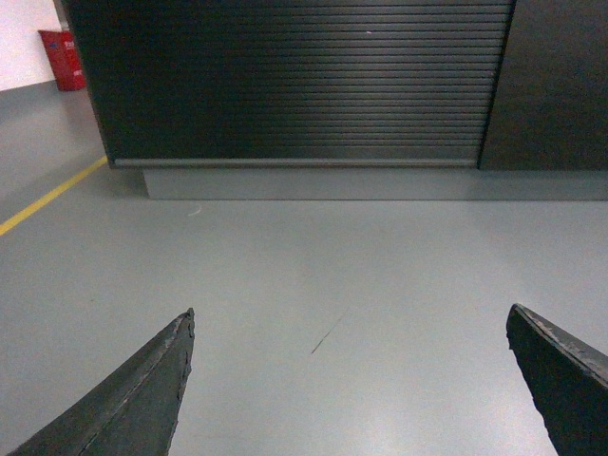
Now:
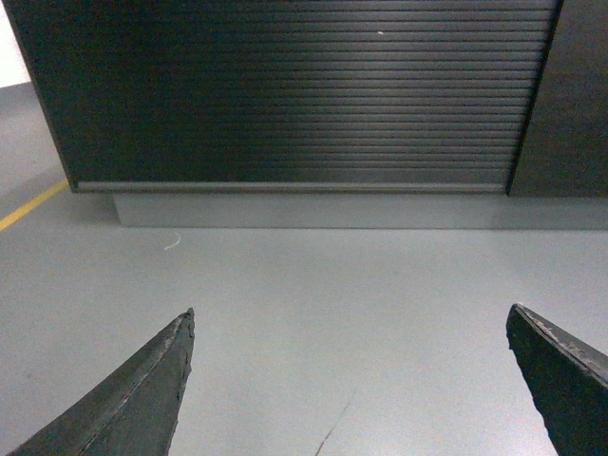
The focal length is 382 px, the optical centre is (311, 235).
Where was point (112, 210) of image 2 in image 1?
[143, 184]
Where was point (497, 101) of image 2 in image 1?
[466, 88]
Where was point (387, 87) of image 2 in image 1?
[375, 77]
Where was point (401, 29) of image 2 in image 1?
[386, 30]
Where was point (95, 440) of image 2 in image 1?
on the gripper
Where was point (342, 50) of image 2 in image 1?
[338, 47]
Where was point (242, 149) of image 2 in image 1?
[256, 130]
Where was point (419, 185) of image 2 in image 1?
[404, 160]
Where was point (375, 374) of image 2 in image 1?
[366, 299]
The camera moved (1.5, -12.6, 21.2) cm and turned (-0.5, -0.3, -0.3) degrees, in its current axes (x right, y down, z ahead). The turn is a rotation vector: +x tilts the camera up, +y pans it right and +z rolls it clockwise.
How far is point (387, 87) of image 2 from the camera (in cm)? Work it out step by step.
In image 1: (375, 77)
Lens distortion: small
With the camera's turn undone = (375, 77) rotated by (0.5, 0.3, 0.3) degrees = (378, 73)
Parallax in y = 73 − 87 = -14 px
Pixels from centre = 73 − 235 = -162 px
Depth = (focal length × move down − pixels from centre × move ahead) / parallax = (382 × (-12.6) − (-162) × 21.2) / (-14) = (-4813.2 − (-3434.4)) / (-14) = -1378.8 / (-14) = 98.5 cm
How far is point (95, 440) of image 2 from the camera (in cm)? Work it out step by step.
In image 1: it moves with the camera, so can't triangulate
Estimated depth ≈ 6.2 cm
